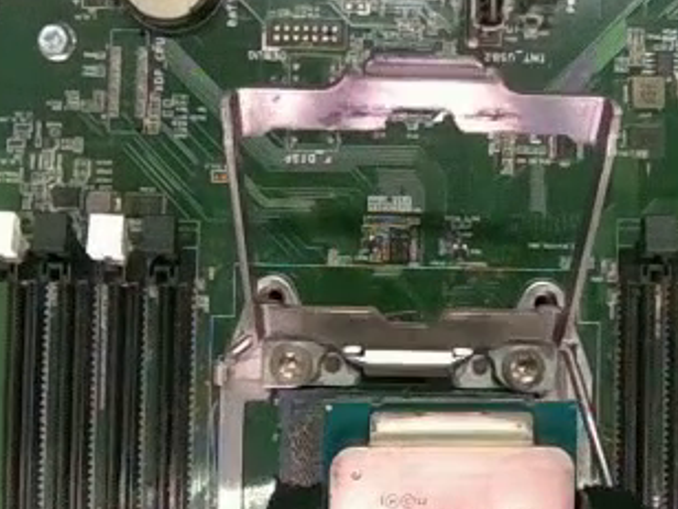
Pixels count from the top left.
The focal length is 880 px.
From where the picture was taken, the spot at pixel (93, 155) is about 185mm away.
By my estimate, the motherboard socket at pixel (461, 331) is 179mm from the camera.
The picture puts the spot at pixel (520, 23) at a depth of 179mm.
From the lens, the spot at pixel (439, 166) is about 181mm away.
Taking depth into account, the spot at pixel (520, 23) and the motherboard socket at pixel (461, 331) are 66mm apart.
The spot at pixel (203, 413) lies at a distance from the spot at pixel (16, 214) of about 54mm.
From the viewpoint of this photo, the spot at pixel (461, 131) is 180mm away.
